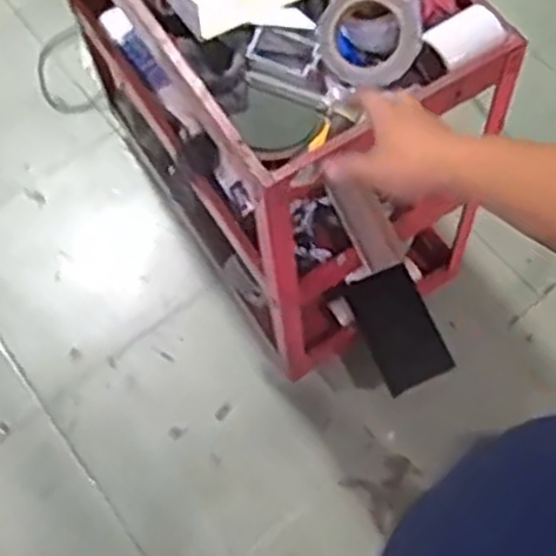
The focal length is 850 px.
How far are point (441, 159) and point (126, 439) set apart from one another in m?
1.05

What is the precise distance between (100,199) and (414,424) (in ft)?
2.45

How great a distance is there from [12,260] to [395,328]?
2.516ft

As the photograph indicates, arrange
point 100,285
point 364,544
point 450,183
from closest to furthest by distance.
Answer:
point 450,183 < point 364,544 < point 100,285

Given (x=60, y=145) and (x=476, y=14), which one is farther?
(x=60, y=145)

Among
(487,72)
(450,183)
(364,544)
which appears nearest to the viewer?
(450,183)

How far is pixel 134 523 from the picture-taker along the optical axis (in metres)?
1.47

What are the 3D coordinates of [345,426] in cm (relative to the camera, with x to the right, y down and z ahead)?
(11.8, 25.4, 150.9)

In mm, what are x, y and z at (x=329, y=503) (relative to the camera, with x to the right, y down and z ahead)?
(88, 372, 1464)

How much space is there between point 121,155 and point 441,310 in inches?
28.12

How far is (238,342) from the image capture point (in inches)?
62.22

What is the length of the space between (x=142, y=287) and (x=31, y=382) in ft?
0.84

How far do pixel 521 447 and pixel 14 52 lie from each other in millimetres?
1700

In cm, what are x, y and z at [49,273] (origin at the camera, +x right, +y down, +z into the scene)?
(-43.5, -1.2, 167.4)

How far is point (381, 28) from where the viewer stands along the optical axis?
0.98 metres

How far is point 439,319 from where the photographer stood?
61.45 inches

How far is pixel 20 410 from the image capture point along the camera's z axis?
155.6 centimetres

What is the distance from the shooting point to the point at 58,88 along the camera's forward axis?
1.84 metres

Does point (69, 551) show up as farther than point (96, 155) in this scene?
No

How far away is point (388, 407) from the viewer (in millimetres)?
1509

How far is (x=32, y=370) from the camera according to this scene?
5.219 ft

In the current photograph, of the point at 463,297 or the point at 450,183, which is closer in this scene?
the point at 450,183

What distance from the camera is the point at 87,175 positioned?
1734 millimetres
